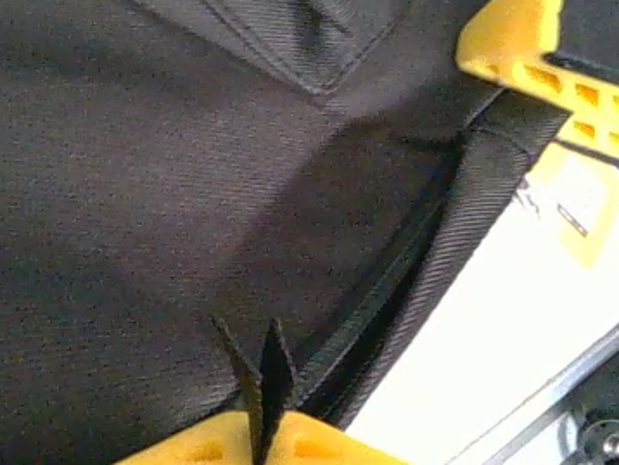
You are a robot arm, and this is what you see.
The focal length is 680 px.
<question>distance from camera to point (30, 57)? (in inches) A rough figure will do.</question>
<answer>Close to 6 in.</answer>
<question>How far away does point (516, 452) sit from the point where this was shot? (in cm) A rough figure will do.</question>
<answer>Around 37 cm.</answer>
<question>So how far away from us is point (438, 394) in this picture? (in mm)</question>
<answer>345 mm, roughly.</answer>
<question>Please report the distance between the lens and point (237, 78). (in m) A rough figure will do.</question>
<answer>I'd estimate 0.18 m.</answer>
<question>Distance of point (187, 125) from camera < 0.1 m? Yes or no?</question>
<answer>No</answer>
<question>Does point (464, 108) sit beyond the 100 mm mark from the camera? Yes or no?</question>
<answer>Yes</answer>
